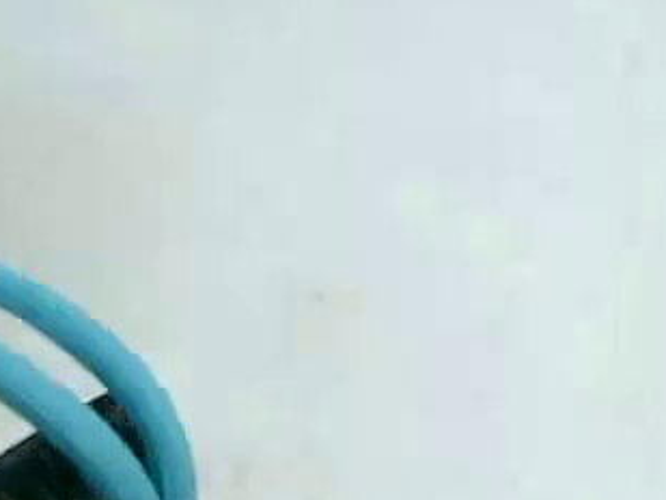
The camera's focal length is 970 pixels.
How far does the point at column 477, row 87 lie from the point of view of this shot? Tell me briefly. The distance from the camera to the point at column 477, row 87 is 36.1 centimetres.
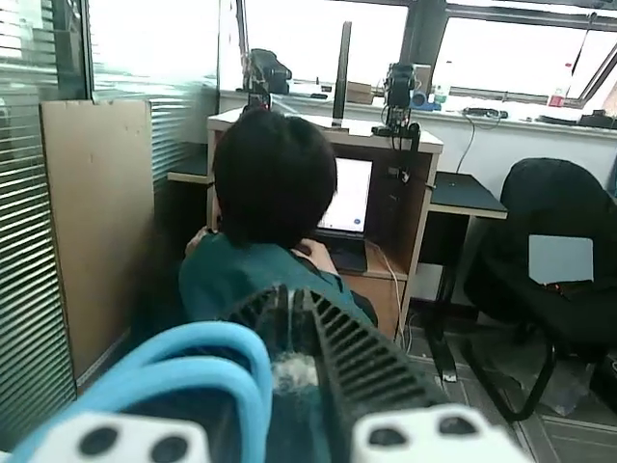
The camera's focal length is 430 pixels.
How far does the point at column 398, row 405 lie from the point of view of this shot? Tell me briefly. The distance from the camera to the point at column 398, row 405 is 8.4 centimetres.
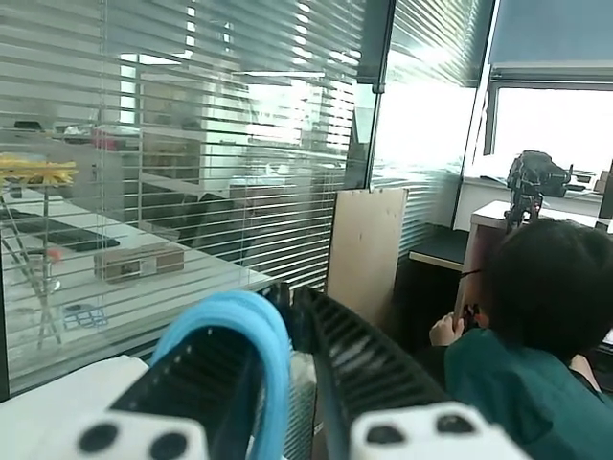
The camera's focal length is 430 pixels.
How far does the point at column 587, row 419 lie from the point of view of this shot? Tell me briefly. The distance from the camera to the point at column 587, row 419 is 64.5 centimetres.
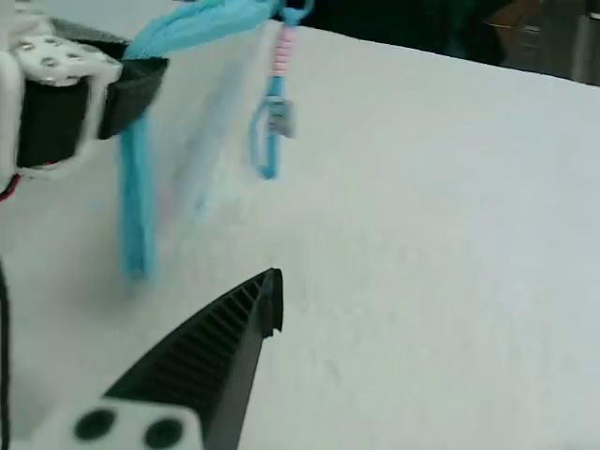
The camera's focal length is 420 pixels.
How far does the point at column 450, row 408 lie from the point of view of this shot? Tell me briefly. The distance from the camera to the point at column 450, row 408 is 32.7 centimetres.
